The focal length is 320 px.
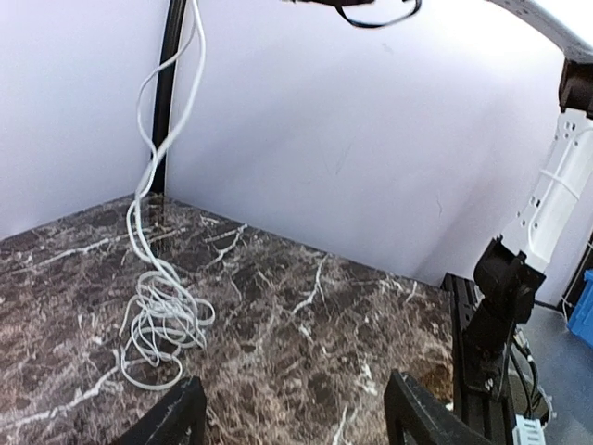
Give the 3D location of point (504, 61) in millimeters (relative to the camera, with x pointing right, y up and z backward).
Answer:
(386, 290, -427)

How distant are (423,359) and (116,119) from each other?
2.401 feet

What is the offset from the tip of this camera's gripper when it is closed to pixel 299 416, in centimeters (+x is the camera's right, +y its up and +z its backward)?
(0.8, -12.5, -16.6)

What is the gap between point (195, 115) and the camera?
2.300ft

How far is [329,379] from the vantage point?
1.008 feet

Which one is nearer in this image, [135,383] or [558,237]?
[135,383]

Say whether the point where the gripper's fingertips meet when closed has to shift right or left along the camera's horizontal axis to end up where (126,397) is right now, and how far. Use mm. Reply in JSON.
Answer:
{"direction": "left", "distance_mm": 152}

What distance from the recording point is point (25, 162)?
1.424 feet

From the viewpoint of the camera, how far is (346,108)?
567 millimetres

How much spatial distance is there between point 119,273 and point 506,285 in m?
0.498

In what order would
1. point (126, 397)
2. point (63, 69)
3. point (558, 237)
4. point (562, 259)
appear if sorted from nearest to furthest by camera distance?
point (126, 397) → point (558, 237) → point (63, 69) → point (562, 259)

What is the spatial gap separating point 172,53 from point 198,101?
0.148 m

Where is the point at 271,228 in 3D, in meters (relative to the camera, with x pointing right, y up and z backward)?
(-0.040, -0.010, -0.708)

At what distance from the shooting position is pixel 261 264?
50.3cm

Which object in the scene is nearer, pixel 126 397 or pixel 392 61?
pixel 126 397

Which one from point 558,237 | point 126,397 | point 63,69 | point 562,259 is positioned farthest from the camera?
point 562,259

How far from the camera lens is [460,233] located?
55.1 cm

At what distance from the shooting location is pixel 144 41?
590 mm

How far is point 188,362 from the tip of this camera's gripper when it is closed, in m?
0.246

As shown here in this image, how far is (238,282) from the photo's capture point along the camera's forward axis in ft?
1.474

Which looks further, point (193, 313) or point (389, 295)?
point (389, 295)

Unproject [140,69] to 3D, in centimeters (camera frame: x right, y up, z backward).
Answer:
(-34.2, 35.4, -61.9)

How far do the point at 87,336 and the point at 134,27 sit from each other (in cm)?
62.5

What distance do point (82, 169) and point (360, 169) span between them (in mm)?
574

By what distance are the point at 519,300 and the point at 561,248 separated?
0.341 meters

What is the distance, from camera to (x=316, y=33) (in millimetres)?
542

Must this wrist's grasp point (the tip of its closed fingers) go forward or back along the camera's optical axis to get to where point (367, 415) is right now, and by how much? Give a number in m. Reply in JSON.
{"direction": "forward", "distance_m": 0.174}
